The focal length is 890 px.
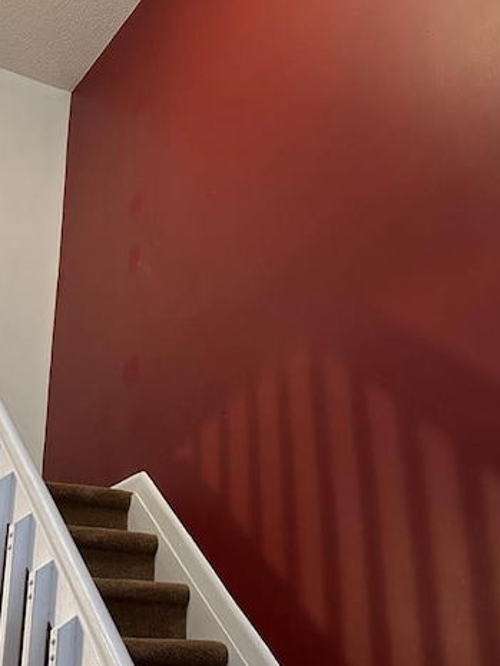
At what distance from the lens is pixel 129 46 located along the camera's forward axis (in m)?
4.67

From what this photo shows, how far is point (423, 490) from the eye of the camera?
2.36 m

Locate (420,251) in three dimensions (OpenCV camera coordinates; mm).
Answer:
(478, -232, 2533)

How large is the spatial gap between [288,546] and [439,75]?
1482 millimetres

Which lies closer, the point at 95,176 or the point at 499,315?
the point at 499,315

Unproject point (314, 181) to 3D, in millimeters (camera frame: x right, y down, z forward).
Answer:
(218, -516, 3018)

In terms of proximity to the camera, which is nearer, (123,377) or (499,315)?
(499,315)

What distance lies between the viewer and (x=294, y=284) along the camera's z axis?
9.95ft

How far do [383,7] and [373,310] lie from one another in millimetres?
1006

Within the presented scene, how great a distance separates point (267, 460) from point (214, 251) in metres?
0.95

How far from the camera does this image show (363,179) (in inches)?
110

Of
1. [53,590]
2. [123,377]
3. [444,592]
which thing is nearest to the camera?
[53,590]

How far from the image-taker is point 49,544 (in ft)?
5.96

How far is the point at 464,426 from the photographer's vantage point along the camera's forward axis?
2.29 m

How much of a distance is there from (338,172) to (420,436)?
95 cm

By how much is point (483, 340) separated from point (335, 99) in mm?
1108

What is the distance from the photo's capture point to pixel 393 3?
2.83 meters

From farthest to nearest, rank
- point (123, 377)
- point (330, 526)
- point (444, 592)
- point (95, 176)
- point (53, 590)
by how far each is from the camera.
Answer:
point (95, 176) → point (123, 377) → point (330, 526) → point (444, 592) → point (53, 590)

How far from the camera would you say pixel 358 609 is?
8.12ft

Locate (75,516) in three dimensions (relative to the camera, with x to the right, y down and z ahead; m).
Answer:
(-0.67, 0.70, 3.43)

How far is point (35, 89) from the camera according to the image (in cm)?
523

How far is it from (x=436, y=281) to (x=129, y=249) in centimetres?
209

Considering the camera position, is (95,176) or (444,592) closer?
(444,592)
